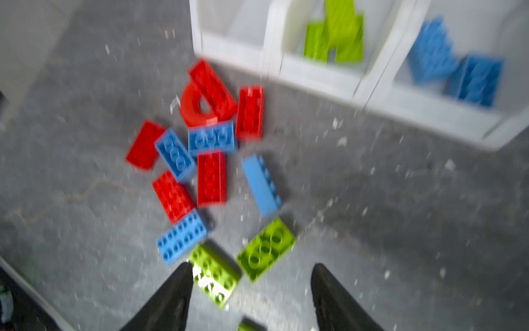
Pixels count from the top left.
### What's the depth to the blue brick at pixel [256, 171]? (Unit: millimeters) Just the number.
213

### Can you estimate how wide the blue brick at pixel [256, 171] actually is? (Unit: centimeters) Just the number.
2.4

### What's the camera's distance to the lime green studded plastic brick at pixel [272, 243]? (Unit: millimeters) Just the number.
202

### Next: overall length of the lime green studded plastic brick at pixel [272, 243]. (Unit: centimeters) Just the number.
6.4

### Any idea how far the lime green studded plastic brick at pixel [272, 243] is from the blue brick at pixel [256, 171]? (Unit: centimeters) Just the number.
7.6

